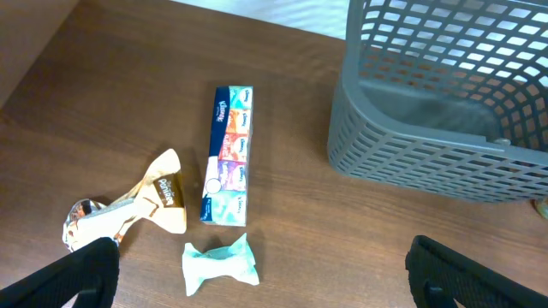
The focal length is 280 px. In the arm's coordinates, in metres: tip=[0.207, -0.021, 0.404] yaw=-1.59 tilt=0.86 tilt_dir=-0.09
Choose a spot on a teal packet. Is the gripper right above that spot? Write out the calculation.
Teal packet: at (227, 261)
Where the gripper would land: (253, 267)
Offset right in the picture ≈ -0.042 m
Offset up in the picture ≈ 0.008 m
Picture right, in the arm's axes = (cos(yaw), sin(yaw)) = (cos(-1.59), sin(-1.59)) = (-0.019, -1.000)
Picture up, in the arm's axes = (-sin(yaw), cos(yaw)) = (1.000, -0.019)
Move = offset right × picture right + offset up × picture up = -0.042 × (-0.019, -1.000) + 0.008 × (1.000, -0.019) = (0.009, 0.042) m
New position = tip + move = (0.207, -0.021) + (0.009, 0.042) = (0.216, 0.021) m
Distance to move = √(0.009² + 0.042²) = 0.043 m
Lined up (within 0.02 m)? 0.043 ≥ 0.02, so no
